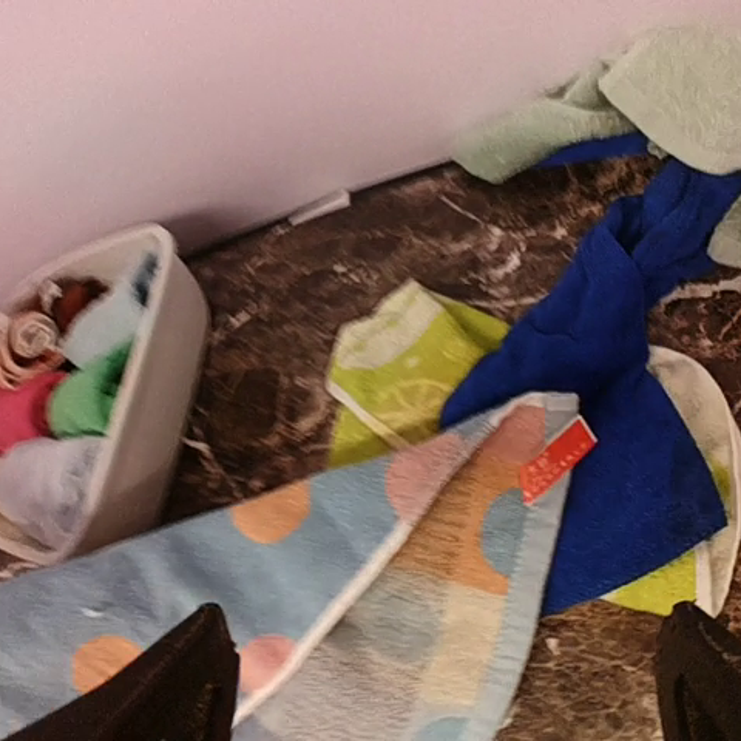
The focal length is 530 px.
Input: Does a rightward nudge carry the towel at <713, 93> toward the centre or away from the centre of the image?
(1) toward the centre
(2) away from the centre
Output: (2) away from the centre
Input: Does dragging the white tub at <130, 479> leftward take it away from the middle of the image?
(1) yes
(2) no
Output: (1) yes
